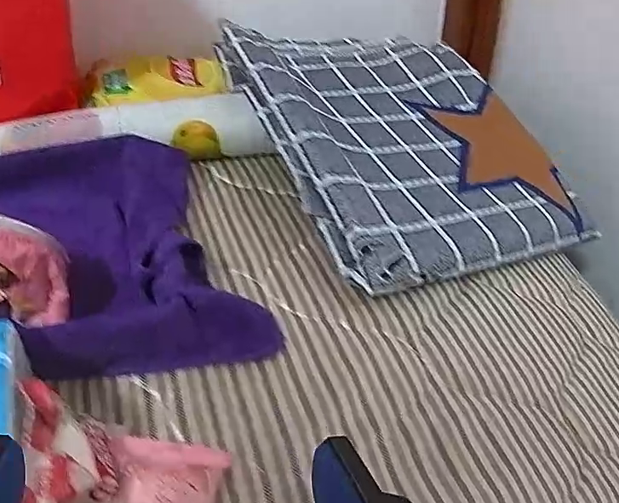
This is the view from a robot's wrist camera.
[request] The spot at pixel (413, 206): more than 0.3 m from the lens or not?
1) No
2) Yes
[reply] 2
